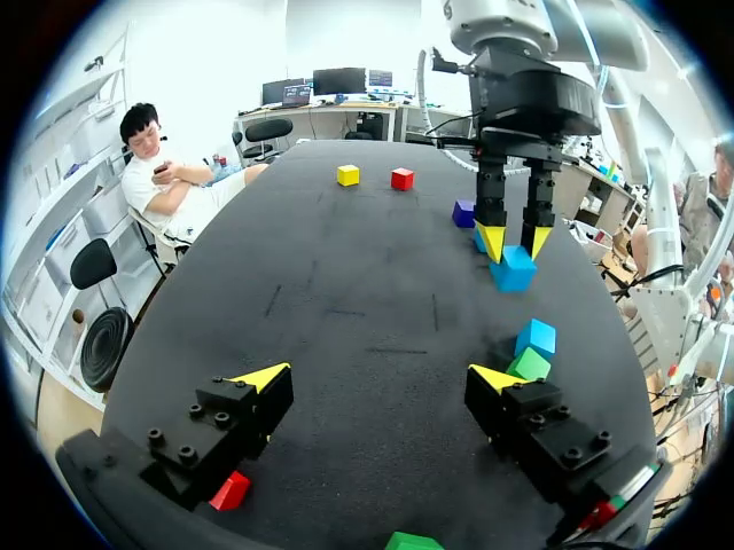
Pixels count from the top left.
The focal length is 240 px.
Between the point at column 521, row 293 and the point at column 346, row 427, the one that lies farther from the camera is the point at column 521, row 293.
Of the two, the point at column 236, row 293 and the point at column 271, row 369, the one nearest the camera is the point at column 271, row 369.
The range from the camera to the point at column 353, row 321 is 221 mm.
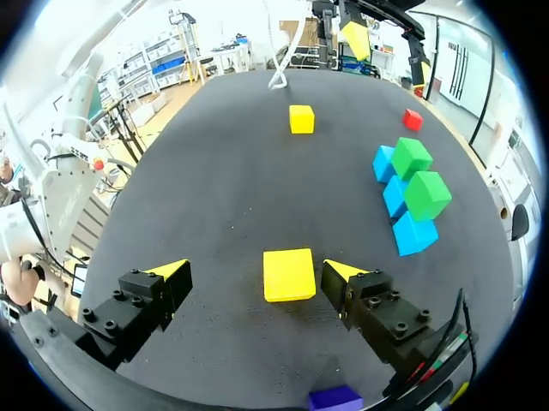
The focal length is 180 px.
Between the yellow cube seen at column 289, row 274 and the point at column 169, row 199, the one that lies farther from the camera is the point at column 169, row 199.
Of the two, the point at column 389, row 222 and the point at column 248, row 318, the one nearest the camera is the point at column 248, row 318.
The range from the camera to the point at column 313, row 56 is 2493 mm.
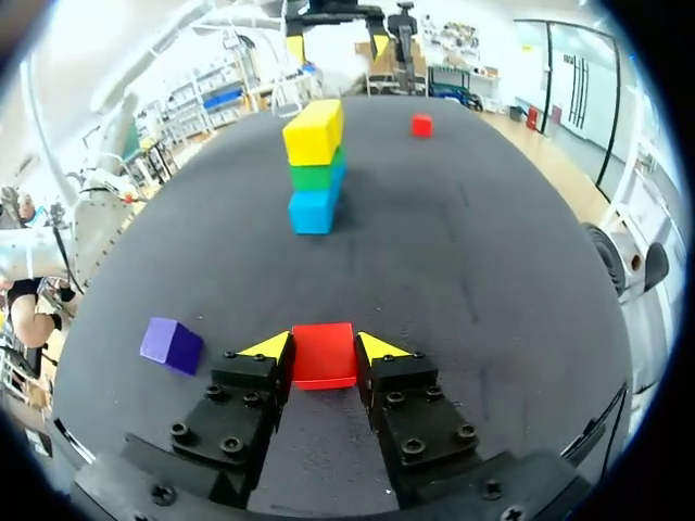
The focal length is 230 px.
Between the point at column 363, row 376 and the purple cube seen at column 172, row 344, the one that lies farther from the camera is the purple cube seen at column 172, row 344.
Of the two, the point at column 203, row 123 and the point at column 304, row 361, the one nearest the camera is the point at column 304, row 361.
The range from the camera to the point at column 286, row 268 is 171 mm.
